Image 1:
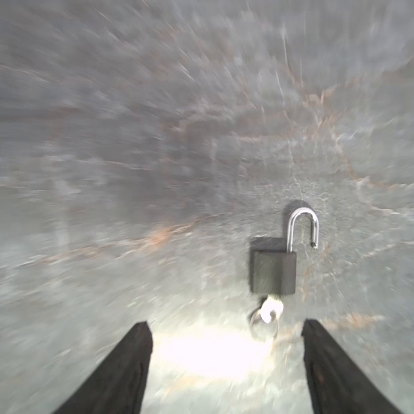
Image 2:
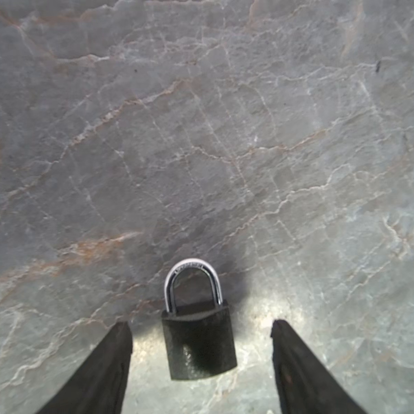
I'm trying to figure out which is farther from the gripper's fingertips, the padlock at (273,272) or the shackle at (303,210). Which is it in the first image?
The shackle.
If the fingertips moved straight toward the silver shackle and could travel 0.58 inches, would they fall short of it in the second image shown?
Yep.
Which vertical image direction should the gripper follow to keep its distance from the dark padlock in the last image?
Up.
